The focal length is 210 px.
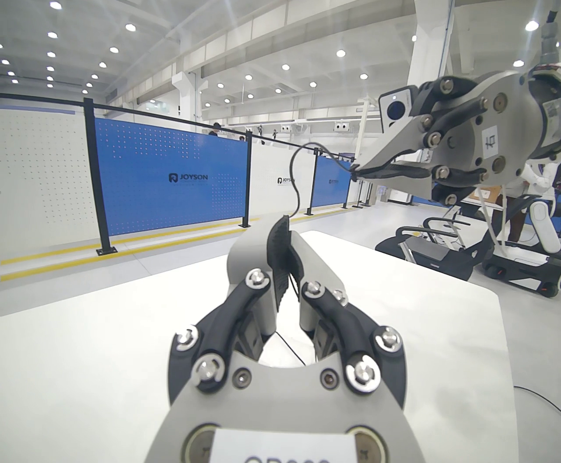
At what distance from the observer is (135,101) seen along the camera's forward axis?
5.545 meters

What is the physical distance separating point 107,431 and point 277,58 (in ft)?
21.837

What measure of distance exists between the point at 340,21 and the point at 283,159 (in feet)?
12.883

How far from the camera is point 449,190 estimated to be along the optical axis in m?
0.146

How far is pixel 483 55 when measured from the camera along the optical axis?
153.01 inches

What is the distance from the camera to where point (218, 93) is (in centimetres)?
585.0

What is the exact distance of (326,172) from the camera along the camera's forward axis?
365.6 cm

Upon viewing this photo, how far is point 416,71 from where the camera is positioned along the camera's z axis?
3.934 meters

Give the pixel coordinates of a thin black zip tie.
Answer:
(292, 171)

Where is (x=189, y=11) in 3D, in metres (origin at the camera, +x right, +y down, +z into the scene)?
(-1.865, -4.271, 3.740)

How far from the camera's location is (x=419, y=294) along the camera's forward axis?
0.473 metres

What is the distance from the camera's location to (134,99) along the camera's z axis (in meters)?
5.506

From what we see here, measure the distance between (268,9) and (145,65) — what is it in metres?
3.248

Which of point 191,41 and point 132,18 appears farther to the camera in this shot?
point 191,41

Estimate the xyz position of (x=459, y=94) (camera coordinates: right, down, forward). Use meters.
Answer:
(0.109, -0.085, 0.122)

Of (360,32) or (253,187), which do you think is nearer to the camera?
(253,187)

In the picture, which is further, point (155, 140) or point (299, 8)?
point (299, 8)

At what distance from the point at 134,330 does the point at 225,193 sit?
2110 millimetres
